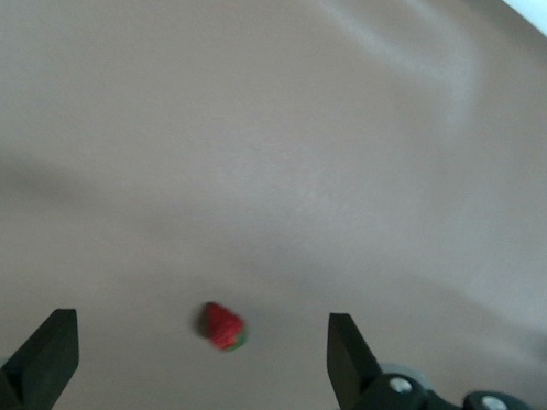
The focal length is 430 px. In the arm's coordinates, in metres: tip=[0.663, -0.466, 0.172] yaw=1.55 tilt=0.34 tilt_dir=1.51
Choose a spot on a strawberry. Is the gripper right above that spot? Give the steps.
Strawberry: pixel (222, 325)
Going straight down, the gripper lands at: (141, 236)
Error right in the image ≈ 0.059 m
Error up in the image ≈ -0.075 m
Image right, in the arm's axes = (cos(yaw), sin(yaw)) = (cos(1.55), sin(1.55)) = (0.021, 1.000)
Image up, in the arm's axes = (-sin(yaw), cos(yaw)) = (-1.000, 0.021)
Move = error right × image right + error up × image up = 0.059 × (0.021, 1.000) + (-0.075) × (-1.000, 0.021) = (0.076, 0.057) m
Target = tip + move = (0.663, -0.466) + (0.076, 0.057) = (0.739, -0.409) m
Distance to move = √(0.076² + 0.057²) = 0.095 m
Lined up (within 0.02 m)? 0.095 ≥ 0.02, so no
